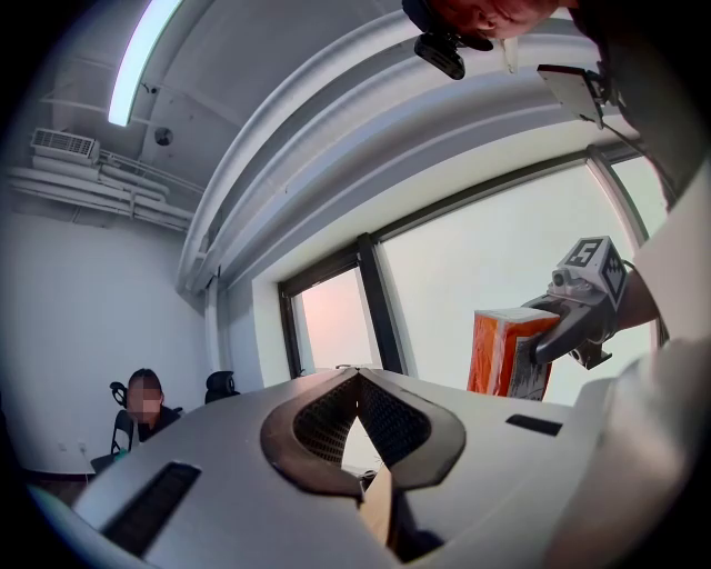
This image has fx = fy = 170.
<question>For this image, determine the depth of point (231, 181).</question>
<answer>Maybe 64.4 centimetres.</answer>
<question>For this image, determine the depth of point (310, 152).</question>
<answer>Maybe 62.0 centimetres.</answer>
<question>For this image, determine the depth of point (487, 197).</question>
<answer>Maybe 74.7 centimetres.</answer>
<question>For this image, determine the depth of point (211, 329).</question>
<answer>Maybe 135.0 centimetres.</answer>
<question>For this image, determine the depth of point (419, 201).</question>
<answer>Maybe 83.1 centimetres.</answer>
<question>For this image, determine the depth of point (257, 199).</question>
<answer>Maybe 77.9 centimetres.</answer>
